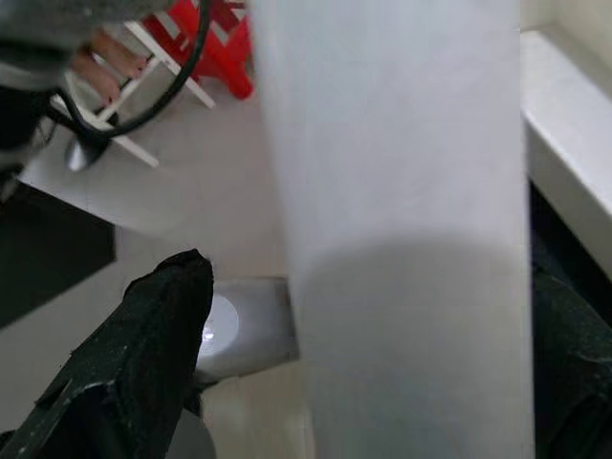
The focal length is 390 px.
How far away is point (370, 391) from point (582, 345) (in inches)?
1.37

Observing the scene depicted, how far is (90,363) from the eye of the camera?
0.06 m

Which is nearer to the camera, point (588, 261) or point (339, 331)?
point (339, 331)

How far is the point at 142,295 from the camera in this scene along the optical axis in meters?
0.08

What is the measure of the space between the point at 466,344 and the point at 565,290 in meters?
0.03

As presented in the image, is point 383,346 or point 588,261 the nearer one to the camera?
point 383,346

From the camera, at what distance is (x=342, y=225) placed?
61mm

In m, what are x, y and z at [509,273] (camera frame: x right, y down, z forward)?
(0.032, 0.008, 0.062)

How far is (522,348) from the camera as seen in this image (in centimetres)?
6.6

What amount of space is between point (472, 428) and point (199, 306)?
6.2cm

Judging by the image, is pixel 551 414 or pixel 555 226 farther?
pixel 555 226

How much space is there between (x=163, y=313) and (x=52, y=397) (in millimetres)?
21

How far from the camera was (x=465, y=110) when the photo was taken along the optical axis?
5.7 cm

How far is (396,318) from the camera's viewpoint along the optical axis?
5.9 centimetres

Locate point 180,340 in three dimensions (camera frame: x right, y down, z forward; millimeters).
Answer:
(-26, 23, 80)

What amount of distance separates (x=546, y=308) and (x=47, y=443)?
0.08 metres

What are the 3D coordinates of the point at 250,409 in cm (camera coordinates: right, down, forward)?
(-12.2, 39.3, 83.3)

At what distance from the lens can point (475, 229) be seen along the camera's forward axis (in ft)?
0.19

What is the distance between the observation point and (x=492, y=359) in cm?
6.2

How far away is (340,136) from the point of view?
59mm
